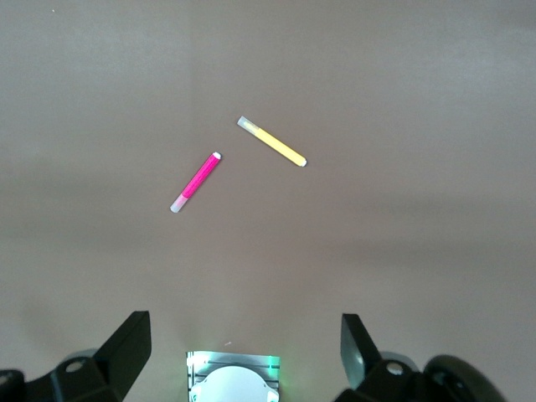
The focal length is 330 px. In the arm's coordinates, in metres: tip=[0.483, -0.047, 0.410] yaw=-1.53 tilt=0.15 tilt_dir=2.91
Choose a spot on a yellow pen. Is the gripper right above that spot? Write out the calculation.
Yellow pen: at (244, 123)
Spot straight below the gripper: (270, 175)
Offset right in the image ≈ -0.041 m
Offset up in the image ≈ 0.088 m
Image right, in the arm's axes = (cos(yaw), sin(yaw)) = (cos(-1.53), sin(-1.53)) = (0.041, -0.999)
Image up, in the arm's axes = (-sin(yaw), cos(yaw)) = (0.999, 0.041)
Move = offset right × image right + offset up × image up = -0.041 × (0.041, -0.999) + 0.088 × (0.999, 0.041) = (0.086, 0.045) m
Target = tip + move = (0.483, -0.047) + (0.086, 0.045) = (0.569, -0.002) m
Length of the move = √(0.086² + 0.045²) = 0.097 m
Lined up (within 0.02 m)? 0.097 ≥ 0.02, so no
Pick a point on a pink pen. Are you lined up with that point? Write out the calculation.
Pink pen: at (214, 158)
Spot straight below the gripper: (270, 175)
Offset right in the image ≈ -0.096 m
Offset up in the image ≈ 0.030 m
Image right, in the arm's axes = (cos(yaw), sin(yaw)) = (cos(-1.53), sin(-1.53)) = (0.041, -0.999)
Image up, in the arm's axes = (-sin(yaw), cos(yaw)) = (0.999, 0.041)
Move = offset right × image right + offset up × image up = -0.096 × (0.041, -0.999) + 0.030 × (0.999, 0.041) = (0.026, 0.097) m
Target = tip + move = (0.483, -0.047) + (0.026, 0.097) = (0.509, 0.050) m
Length of the move = √(0.026² + 0.097²) = 0.100 m
Lined up (within 0.02 m)? 0.100 ≥ 0.02, so no
